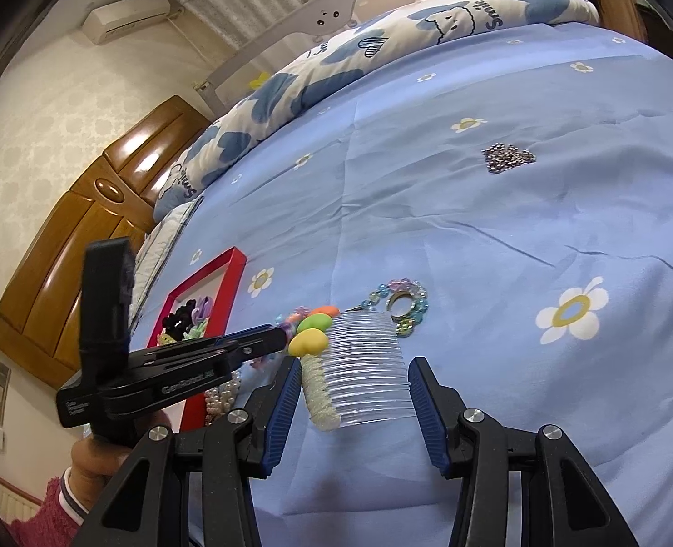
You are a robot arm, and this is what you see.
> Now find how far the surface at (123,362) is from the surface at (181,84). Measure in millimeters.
2072 mm
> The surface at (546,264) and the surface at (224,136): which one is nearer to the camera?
the surface at (546,264)
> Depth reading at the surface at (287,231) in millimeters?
379 mm
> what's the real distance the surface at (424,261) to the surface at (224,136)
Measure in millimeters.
981 mm
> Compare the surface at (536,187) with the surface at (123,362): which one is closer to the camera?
the surface at (123,362)
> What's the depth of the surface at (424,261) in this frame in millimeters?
209 mm
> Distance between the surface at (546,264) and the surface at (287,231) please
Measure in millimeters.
315 mm
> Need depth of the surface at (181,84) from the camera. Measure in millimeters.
1375 mm
